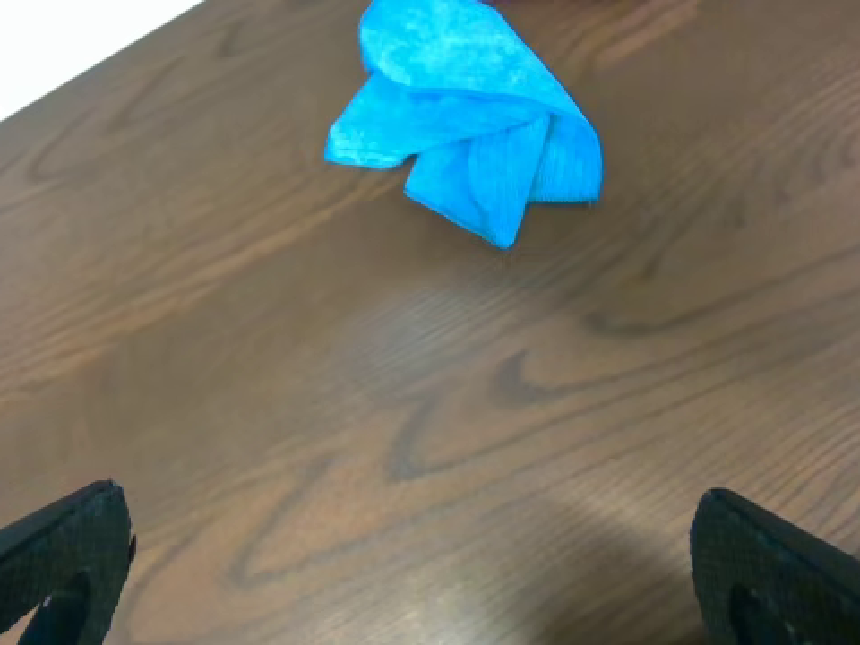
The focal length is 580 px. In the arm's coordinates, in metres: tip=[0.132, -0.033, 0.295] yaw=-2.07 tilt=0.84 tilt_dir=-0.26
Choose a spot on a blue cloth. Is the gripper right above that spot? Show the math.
Blue cloth: pixel (464, 104)
Where the gripper would land: (528, 549)
Error right in the image ≈ -0.026 m
Error up in the image ≈ 0.336 m
Image right, in the arm's axes = (cos(yaw), sin(yaw)) = (cos(-2.07), sin(-2.07)) = (-0.479, -0.878)
Image up, in the arm's axes = (-sin(yaw), cos(yaw)) = (0.878, -0.479)
Move = error right * image right + error up * image up = -0.026 * (-0.479, -0.878) + 0.336 * (0.878, -0.479) = (0.307, -0.138) m
New position = tip + move = (0.132, -0.033) + (0.307, -0.138) = (0.439, -0.171) m
Length of the move = sqrt(0.307^2 + (-0.138)^2) = 0.337 m
Lined up (within 0.02 m)? 0.337 >= 0.02, so no
